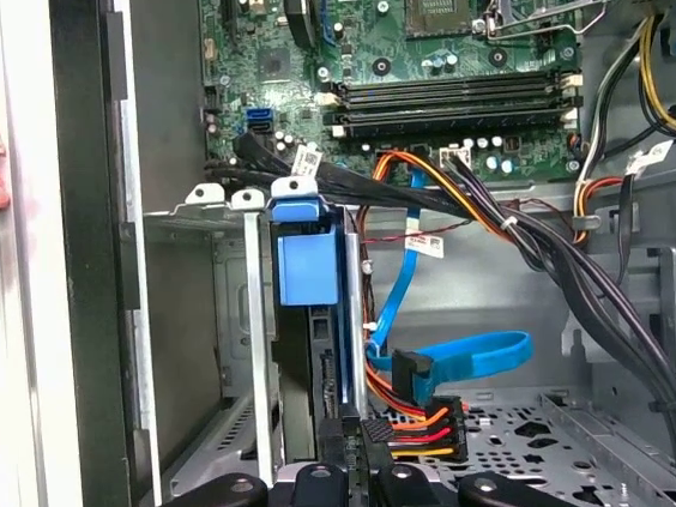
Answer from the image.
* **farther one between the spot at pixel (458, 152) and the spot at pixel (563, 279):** spot at pixel (458, 152)
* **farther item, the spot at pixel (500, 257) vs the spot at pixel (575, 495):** spot at pixel (500, 257)
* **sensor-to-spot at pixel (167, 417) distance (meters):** 0.222
